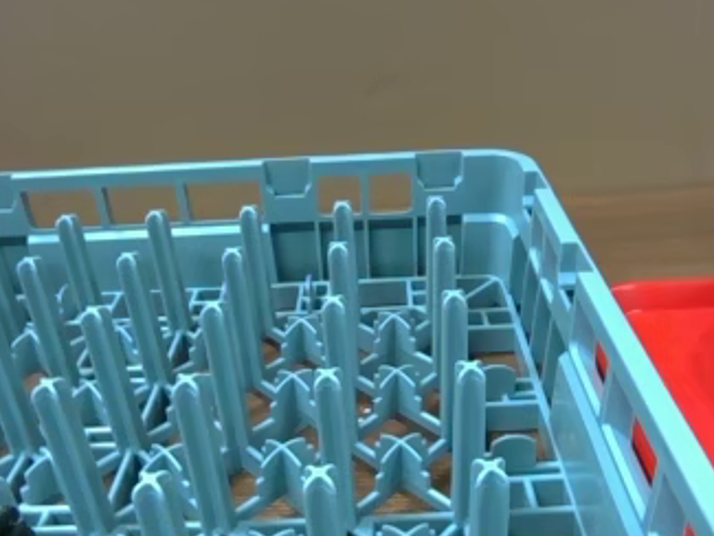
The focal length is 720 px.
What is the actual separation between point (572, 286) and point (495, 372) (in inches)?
3.16

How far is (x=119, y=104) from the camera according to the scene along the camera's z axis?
58.5 centimetres

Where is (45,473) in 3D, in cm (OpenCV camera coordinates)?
(-14.7, 9.7, 33.9)

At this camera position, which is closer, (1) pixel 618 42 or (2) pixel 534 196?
(2) pixel 534 196

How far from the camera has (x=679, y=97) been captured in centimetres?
59.2

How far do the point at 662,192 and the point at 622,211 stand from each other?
61 millimetres

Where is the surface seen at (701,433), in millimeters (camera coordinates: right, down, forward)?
(175, 84, 350)

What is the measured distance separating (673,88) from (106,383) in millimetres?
501

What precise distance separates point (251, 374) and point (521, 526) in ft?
0.562

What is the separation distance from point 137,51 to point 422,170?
0.859 ft

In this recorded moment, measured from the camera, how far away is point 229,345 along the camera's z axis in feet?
1.104

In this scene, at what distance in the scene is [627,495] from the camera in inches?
9.20

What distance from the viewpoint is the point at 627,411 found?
0.805 feet

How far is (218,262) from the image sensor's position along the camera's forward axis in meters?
0.478

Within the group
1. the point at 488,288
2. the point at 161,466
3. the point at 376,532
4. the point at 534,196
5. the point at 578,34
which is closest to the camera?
the point at 376,532

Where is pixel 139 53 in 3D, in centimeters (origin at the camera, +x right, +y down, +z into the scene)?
(-16.8, -16.6, 56.6)

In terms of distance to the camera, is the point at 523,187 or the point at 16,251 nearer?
the point at 523,187

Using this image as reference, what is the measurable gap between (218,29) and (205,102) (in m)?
0.058

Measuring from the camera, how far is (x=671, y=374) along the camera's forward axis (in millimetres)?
393

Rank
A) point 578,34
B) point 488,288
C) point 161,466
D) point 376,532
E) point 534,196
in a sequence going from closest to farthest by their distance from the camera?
point 376,532 → point 161,466 → point 534,196 → point 488,288 → point 578,34

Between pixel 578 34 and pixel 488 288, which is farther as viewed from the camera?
pixel 578 34

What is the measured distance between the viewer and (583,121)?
0.599 meters

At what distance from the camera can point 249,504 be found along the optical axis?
320 millimetres
